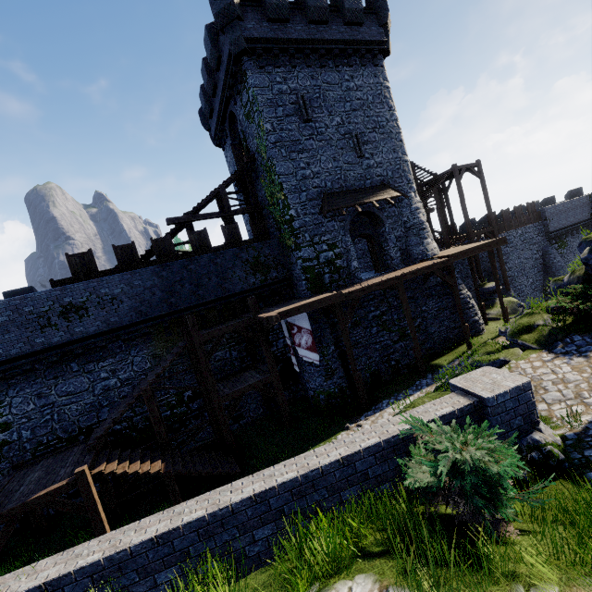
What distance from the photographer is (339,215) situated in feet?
59.4

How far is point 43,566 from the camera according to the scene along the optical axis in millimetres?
4375

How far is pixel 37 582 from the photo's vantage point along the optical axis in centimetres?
412

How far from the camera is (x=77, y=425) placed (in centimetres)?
1430

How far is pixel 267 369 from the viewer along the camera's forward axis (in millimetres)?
15961

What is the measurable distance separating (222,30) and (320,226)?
11678mm

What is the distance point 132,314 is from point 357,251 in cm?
1788

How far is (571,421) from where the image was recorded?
6809 millimetres

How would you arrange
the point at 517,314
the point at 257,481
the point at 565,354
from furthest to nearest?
the point at 517,314 > the point at 565,354 > the point at 257,481

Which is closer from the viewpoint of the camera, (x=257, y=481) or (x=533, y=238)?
(x=257, y=481)

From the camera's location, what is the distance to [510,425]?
5.30 m

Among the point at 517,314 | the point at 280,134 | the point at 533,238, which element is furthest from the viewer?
the point at 533,238

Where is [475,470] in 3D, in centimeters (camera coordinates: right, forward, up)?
(213, 350, -206)

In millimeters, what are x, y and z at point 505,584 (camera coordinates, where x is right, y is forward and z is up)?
(1841, 2602, -2532)

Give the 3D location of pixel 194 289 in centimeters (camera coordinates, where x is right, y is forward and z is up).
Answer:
(-565, 1652, 39)

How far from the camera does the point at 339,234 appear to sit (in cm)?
1808

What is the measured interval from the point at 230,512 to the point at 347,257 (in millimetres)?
15356

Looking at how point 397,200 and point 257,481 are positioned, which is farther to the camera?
point 397,200

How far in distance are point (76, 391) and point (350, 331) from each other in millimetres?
14342

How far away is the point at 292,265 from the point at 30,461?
629 inches

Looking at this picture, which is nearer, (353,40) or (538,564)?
(538,564)

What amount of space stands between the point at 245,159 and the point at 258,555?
1891 centimetres

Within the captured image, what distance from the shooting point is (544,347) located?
422 inches
